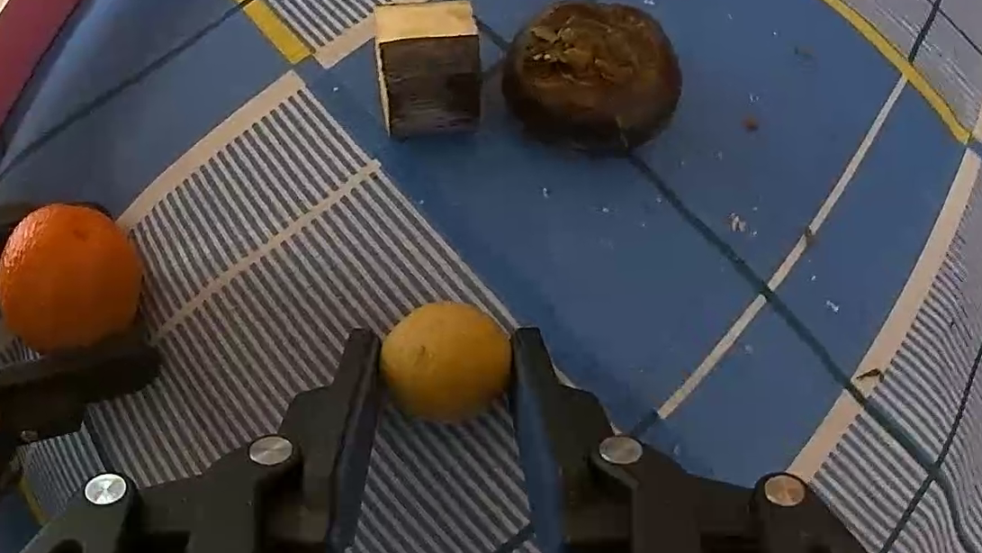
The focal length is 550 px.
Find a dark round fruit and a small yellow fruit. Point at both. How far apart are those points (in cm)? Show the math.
Dark round fruit: at (592, 74), depth ≈ 12.5 cm
Small yellow fruit: at (447, 358), depth ≈ 10.3 cm
Difference across the image ≈ 6.9 cm
Depth difference = 12.5 − 10.3 = 2.2 cm
Straight-line distance = √(difference across the image² + depth difference²) = √(6.9² + 2.2²) = 7.2 cm
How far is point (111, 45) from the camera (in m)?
0.15
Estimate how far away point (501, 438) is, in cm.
11.5
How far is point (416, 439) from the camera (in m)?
0.12
